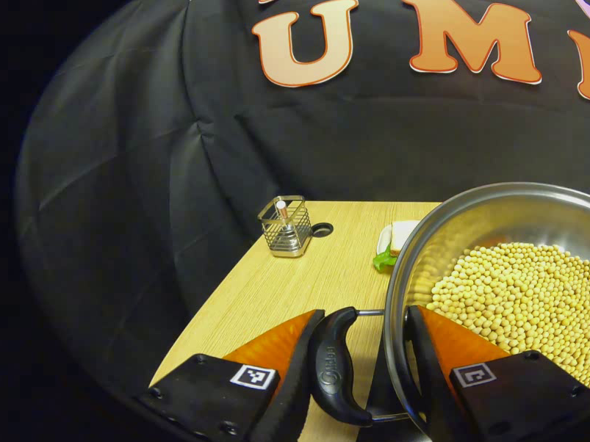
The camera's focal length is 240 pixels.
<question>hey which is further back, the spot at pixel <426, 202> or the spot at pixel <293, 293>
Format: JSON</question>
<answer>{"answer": "spot at pixel <426, 202>"}</answer>
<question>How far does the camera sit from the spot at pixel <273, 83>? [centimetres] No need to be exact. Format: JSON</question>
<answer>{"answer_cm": 57}</answer>
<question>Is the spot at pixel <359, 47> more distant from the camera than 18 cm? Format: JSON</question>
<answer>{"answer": true}</answer>
